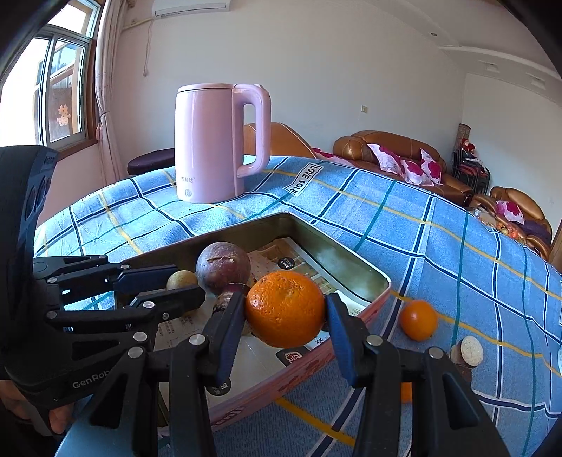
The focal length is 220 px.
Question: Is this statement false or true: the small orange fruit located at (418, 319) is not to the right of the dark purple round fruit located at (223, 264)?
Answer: False

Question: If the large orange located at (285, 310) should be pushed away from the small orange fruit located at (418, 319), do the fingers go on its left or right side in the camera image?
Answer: Right

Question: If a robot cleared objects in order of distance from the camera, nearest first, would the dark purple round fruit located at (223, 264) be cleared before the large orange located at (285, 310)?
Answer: No

